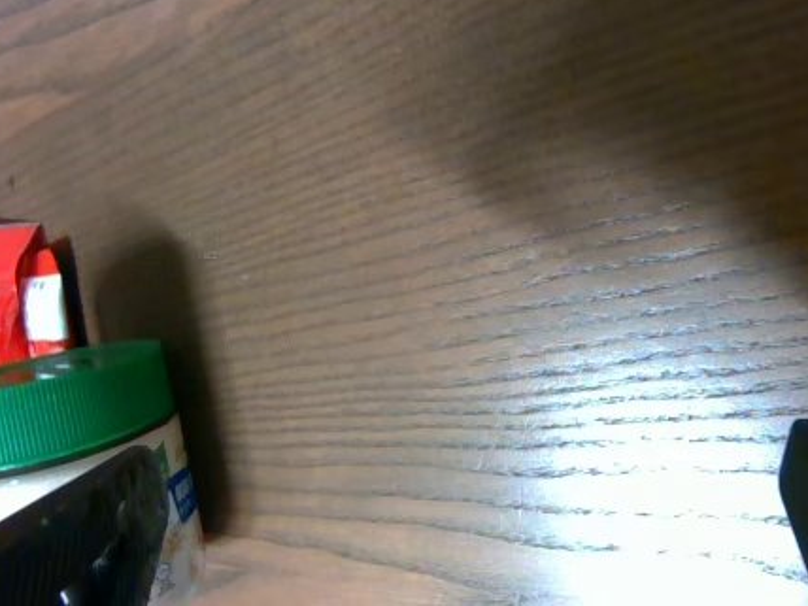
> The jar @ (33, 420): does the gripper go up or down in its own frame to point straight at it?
down
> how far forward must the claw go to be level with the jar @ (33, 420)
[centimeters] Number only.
6
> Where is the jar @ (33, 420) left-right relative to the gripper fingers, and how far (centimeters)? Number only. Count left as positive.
12
